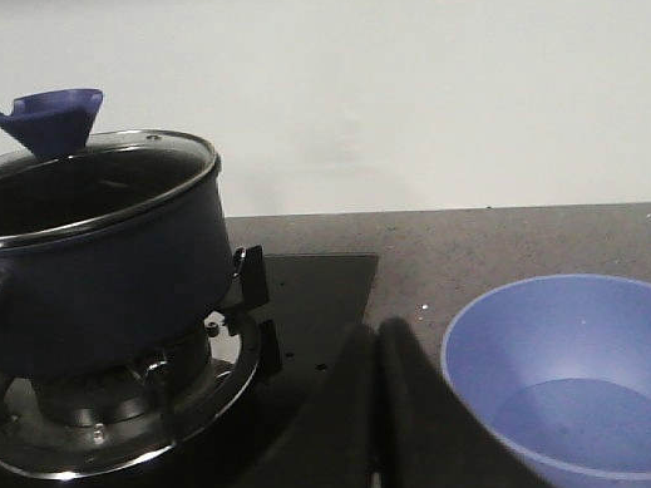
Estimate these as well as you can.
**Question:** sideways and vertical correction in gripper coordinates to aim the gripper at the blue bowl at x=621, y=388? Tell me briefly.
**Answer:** The gripper should go 0.141m to the right and 0.155m down.

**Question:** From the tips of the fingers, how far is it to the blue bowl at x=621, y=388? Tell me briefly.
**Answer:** 0.286m.

